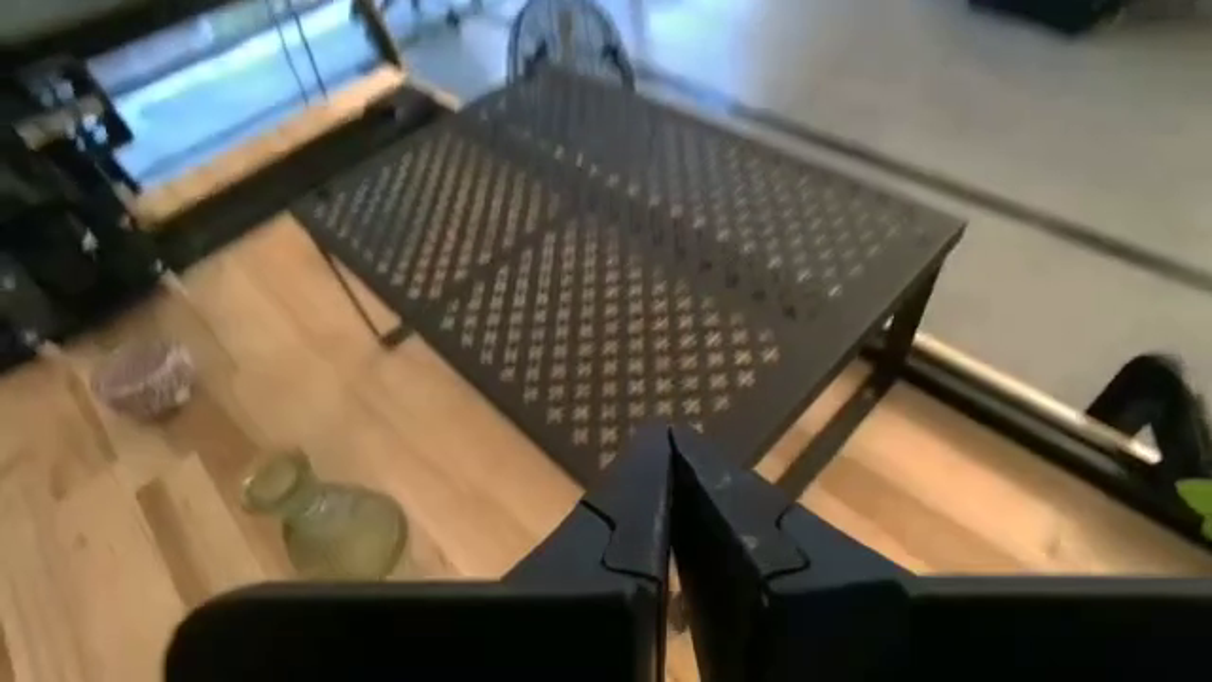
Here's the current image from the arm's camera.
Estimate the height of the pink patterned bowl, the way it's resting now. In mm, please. 36
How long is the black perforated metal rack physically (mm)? 370
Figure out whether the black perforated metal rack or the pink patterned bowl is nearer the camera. black perforated metal rack
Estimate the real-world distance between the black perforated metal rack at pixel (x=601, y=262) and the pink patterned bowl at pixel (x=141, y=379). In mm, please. 371
